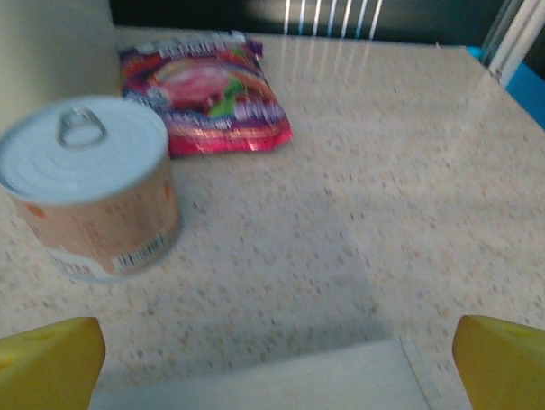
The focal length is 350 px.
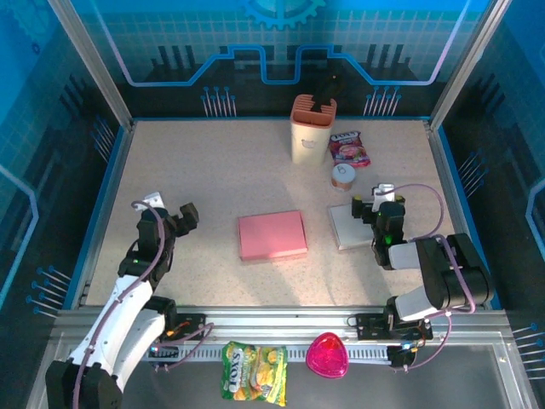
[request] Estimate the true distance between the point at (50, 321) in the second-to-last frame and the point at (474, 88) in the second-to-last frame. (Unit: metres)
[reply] 0.416 m
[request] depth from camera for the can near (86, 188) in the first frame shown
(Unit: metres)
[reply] 0.143 m
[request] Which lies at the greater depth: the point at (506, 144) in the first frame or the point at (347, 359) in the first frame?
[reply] the point at (506, 144) in the first frame
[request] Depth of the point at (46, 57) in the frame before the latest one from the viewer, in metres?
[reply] 0.218 m
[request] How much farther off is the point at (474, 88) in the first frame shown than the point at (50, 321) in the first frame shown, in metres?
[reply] 0.203 m
